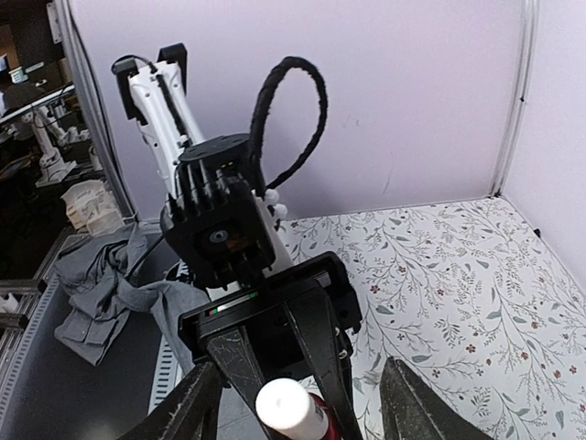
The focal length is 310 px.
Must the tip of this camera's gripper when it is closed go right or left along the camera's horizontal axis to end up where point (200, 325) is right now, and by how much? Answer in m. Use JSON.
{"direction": "left", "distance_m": 0.051}

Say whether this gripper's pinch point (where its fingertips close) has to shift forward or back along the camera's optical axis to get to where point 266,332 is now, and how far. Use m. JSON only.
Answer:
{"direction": "forward", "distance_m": 0.061}

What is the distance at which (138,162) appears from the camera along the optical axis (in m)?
0.672

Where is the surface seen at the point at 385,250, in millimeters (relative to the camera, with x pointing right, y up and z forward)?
(190, -67, 627)

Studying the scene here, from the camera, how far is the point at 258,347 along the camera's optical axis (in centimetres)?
15.1

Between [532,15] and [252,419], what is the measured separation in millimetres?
967

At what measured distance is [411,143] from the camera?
0.705 m

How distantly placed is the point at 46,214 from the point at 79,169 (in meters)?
1.898

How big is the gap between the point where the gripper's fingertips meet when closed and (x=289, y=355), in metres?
0.073

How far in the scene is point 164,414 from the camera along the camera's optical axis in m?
0.062

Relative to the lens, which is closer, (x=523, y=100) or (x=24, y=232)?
(x=523, y=100)

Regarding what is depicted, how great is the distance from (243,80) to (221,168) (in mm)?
554

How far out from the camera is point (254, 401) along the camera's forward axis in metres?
0.118

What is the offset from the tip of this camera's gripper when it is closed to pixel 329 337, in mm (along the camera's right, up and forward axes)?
(14, -2, 41)

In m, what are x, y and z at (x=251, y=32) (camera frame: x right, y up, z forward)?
(-0.084, 0.364, 0.536)

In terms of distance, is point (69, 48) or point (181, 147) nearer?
point (181, 147)

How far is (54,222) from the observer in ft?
7.226

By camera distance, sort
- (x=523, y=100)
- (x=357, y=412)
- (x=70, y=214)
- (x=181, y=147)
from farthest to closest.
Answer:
(x=70, y=214) > (x=523, y=100) > (x=357, y=412) > (x=181, y=147)

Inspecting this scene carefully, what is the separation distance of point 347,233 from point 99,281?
0.551 m

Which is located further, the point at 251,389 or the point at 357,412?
the point at 357,412

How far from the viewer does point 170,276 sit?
611mm

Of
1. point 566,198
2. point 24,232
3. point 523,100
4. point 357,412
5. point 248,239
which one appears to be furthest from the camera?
point 24,232

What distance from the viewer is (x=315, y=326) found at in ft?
0.453

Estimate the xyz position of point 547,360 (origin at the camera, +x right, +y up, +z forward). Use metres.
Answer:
(0.431, -0.242, 0.371)

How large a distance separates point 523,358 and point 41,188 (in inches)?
62.65

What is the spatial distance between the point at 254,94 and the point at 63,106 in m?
0.578

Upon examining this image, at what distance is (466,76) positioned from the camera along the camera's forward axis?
1.975 feet
